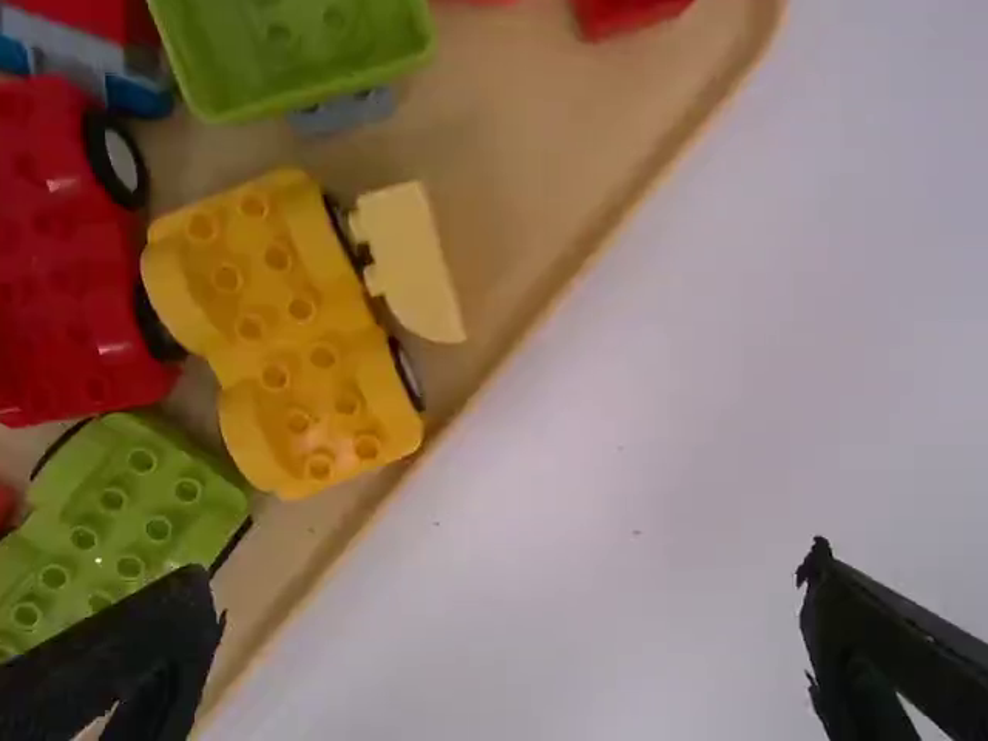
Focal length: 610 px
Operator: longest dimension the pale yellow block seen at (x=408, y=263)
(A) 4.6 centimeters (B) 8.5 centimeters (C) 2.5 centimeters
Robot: A
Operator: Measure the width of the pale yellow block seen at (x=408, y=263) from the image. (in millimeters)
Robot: 24 millimeters
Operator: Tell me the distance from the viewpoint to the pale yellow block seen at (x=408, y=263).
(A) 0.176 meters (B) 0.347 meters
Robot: A
